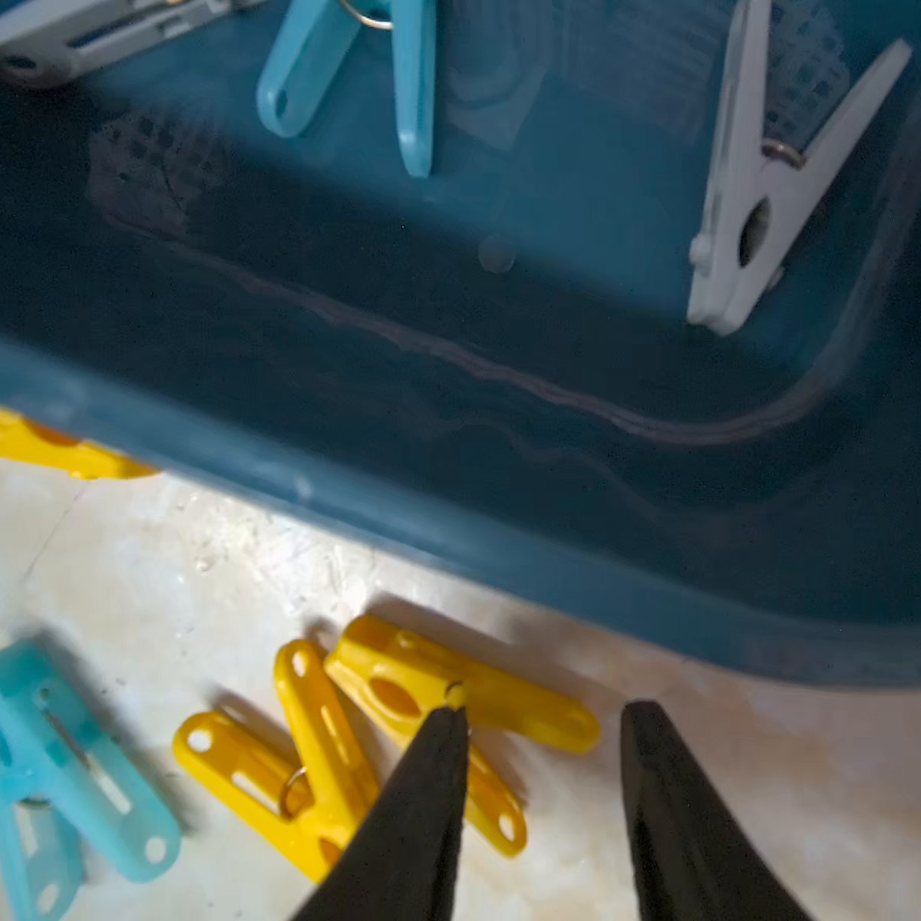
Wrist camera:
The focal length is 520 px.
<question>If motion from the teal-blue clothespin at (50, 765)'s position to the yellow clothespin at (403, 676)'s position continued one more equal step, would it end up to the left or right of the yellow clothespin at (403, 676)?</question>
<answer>right</answer>
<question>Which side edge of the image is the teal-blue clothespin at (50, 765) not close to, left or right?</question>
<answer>right</answer>
